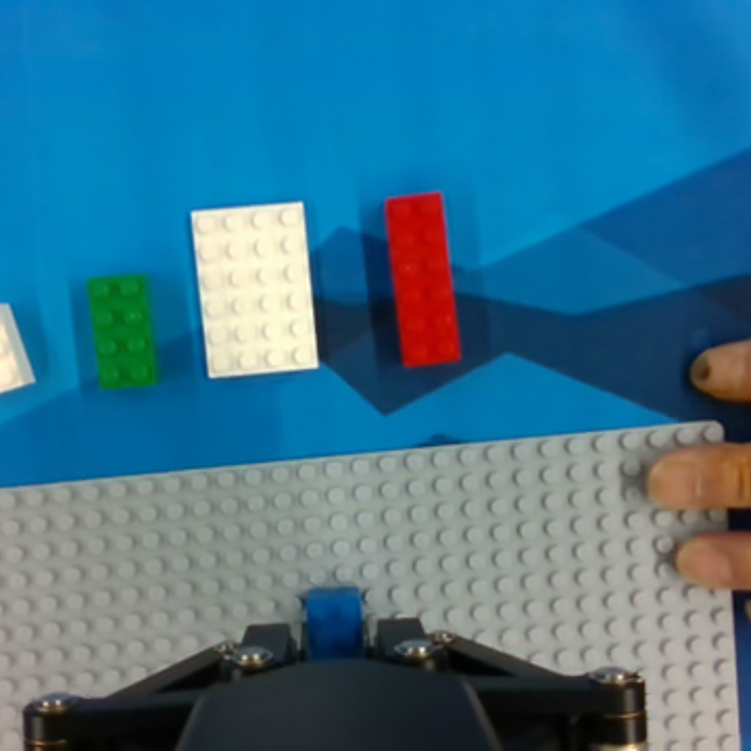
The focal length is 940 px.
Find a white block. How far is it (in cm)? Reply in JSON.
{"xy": [255, 280], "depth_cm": 27.1}
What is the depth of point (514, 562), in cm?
28.3
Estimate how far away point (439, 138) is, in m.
0.27
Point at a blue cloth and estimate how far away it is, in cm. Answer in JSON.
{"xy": [691, 153], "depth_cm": 27.1}
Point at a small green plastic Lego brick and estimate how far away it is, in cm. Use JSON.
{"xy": [119, 293], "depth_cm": 26.5}
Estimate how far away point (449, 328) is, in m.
0.27
